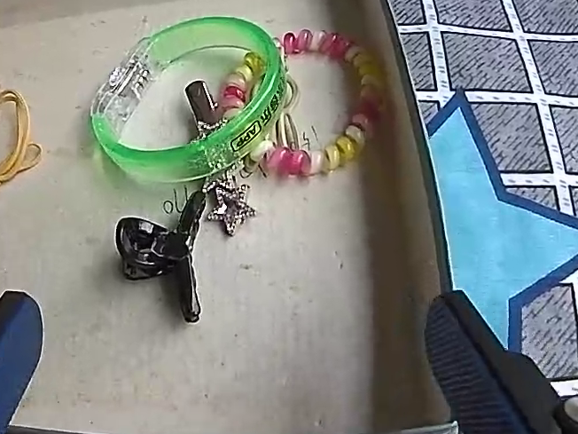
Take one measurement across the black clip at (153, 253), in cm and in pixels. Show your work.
Real size: about 2.2 cm
Opposite edges: (118, 252), (191, 256)
Apparent size = sqrt((191 - 118)^2 + (256 - 252)^2) = 73 px
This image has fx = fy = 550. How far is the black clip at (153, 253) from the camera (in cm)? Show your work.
Depth = focal length * real size / apparent size = 550 * 2.2 / 73 = 16.6 cm
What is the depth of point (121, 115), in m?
0.218
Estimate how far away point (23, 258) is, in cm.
19.1
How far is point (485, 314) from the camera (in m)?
0.157
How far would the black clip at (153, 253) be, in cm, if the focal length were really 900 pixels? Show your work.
Depth = focal length * real size / apparent size = 900 * 2.2 / 73 = 27.1 cm
